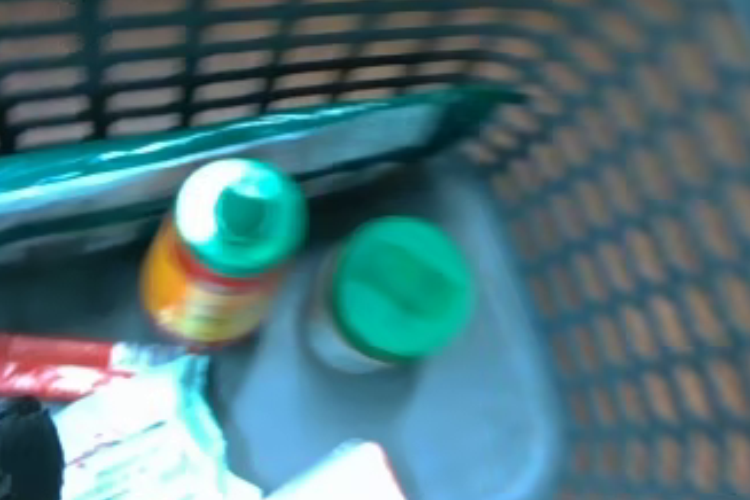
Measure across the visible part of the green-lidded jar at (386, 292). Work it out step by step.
Physical span: about 6.5 cm
Edges: (371, 223), (402, 364)
Span in the image = sqrt((402 - 371)^2 + (364 - 223)^2) = 144 px
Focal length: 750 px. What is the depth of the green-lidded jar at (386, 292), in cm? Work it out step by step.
Depth = focal length * physical span / span in the image = 750 * 6.5 / 144 = 33.9 cm
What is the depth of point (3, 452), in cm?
7.8
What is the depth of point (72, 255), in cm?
36.2
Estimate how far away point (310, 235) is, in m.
0.415
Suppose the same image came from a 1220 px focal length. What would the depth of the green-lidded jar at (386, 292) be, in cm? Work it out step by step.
Depth = focal length * physical span / span in the image = 1220 * 6.5 / 144 = 55.1 cm
